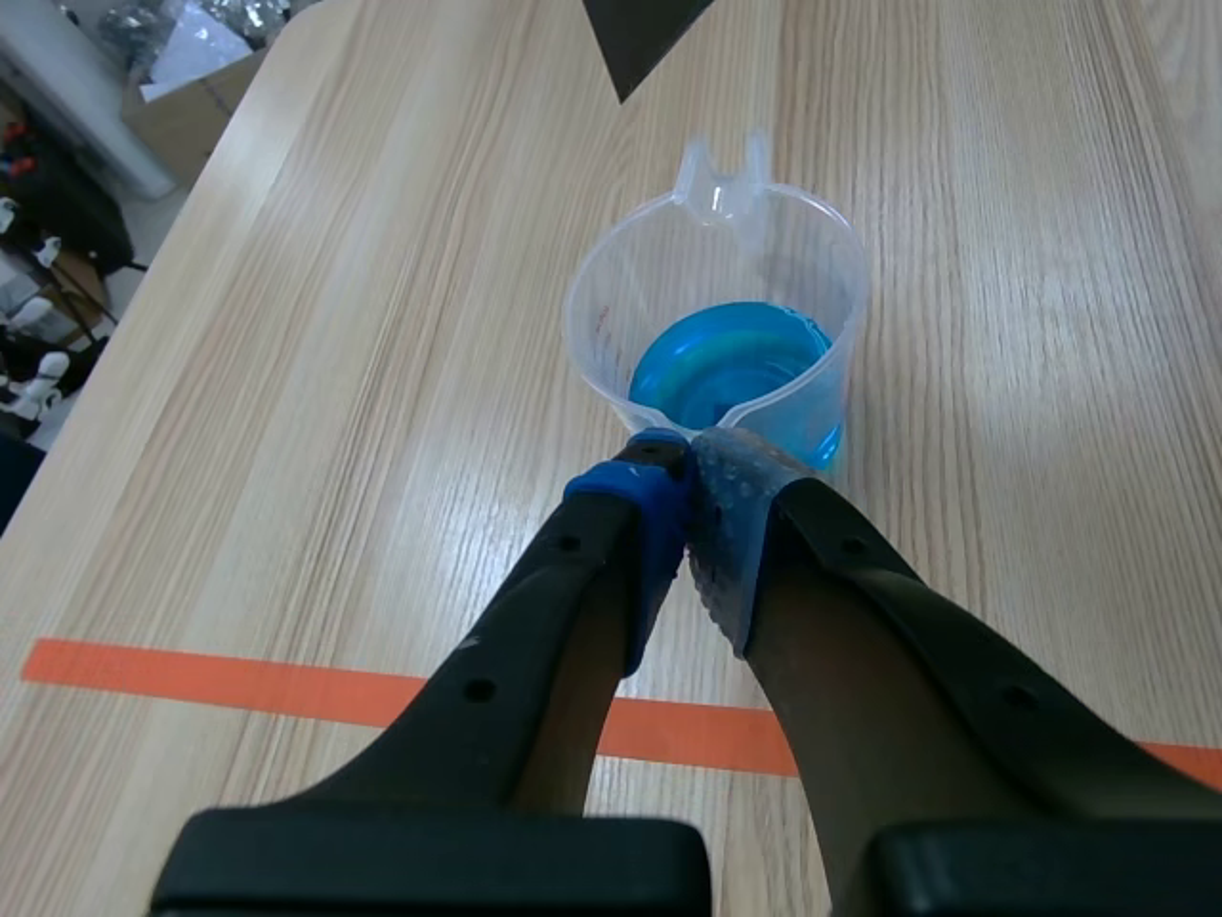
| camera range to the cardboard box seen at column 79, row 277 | 1692 mm |
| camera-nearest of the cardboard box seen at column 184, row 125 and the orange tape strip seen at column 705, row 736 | the orange tape strip |
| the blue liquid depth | 284 mm |
